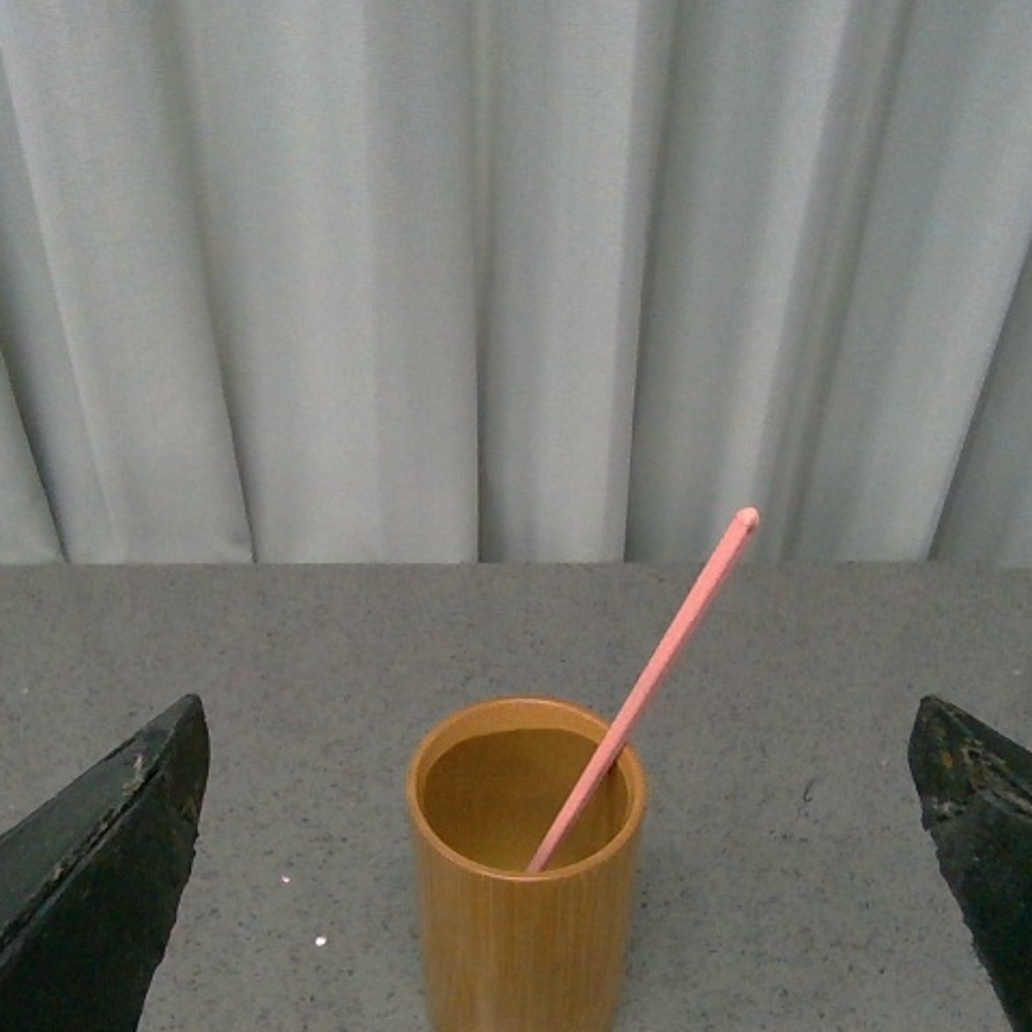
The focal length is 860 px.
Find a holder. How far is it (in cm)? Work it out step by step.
Location: (525, 882)
Opposite edges: (418, 865), (635, 865)
Size in the image = 635 − 418 = 217 px
Real size ≈ 7.2 cm
Depth = focal length × real size / size in the image = 860 × 7.2 / 217 = 28.5 cm
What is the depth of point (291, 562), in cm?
65.9
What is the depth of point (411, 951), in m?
0.373
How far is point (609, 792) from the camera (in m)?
0.309
